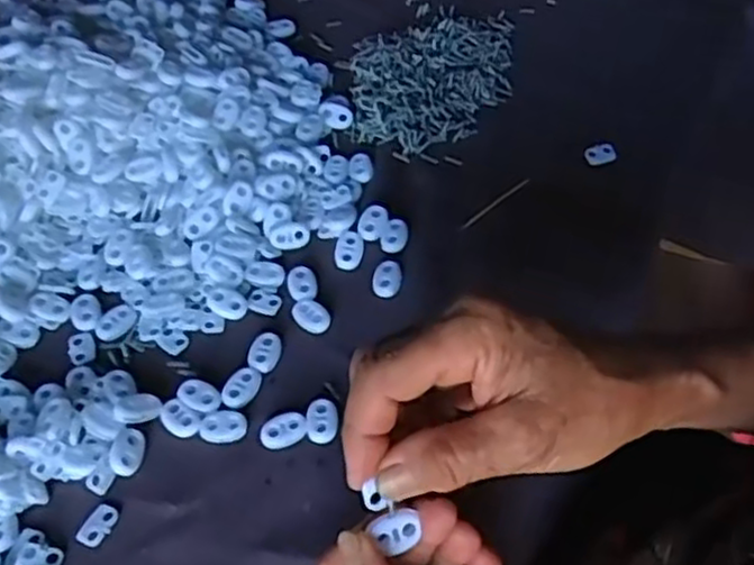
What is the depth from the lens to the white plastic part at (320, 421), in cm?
38.9
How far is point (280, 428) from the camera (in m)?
0.38
